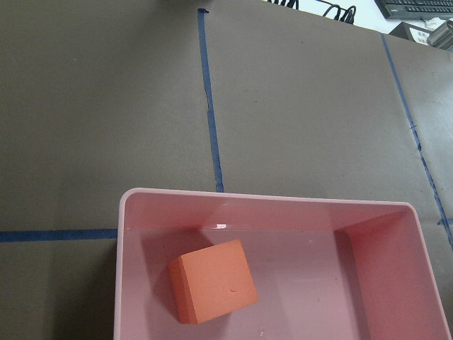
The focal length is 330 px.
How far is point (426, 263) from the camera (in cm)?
35.8
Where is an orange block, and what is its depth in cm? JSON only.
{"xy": [213, 285], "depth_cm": 30.1}
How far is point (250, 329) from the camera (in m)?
0.357
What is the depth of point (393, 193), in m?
0.522
